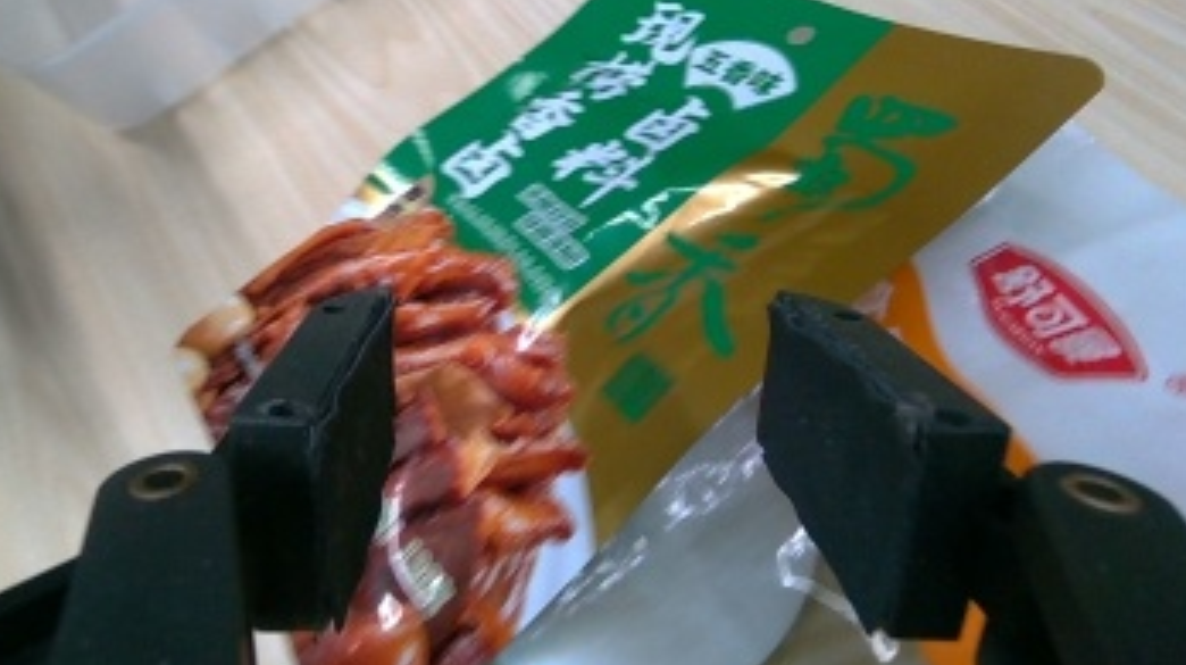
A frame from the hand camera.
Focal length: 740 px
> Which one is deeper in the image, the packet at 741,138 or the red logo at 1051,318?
That's the packet.
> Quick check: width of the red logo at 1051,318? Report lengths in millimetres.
22 mm, roughly.
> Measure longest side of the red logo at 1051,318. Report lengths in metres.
0.040 m end to end.
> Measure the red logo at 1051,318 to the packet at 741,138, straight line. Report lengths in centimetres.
8.7 cm or so.
